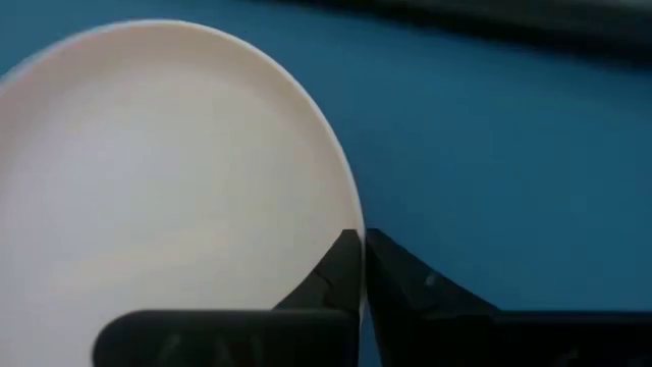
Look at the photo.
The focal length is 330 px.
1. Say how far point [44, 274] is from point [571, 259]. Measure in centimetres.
Approximately 23.0cm.
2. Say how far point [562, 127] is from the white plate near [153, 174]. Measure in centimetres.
Approximately 19.2cm.
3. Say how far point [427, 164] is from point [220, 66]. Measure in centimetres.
Approximately 10.5cm.
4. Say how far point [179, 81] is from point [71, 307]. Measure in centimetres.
Approximately 11.2cm.
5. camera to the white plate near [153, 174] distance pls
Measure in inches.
The white plate near [153, 174] sits about 5.9in away.
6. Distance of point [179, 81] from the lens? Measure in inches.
It's roughly 5.7in from the lens.
